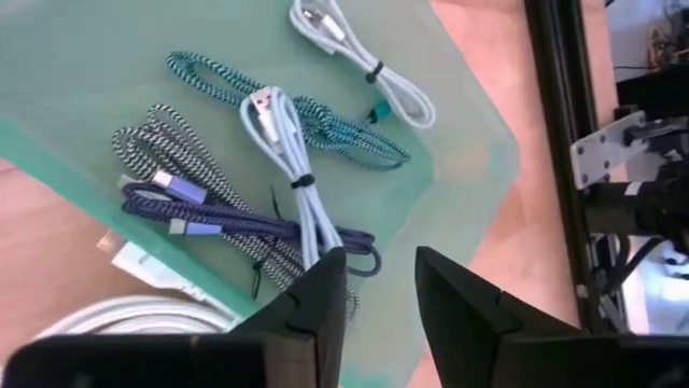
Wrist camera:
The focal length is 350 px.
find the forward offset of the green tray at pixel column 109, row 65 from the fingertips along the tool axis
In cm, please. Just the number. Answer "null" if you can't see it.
7.9

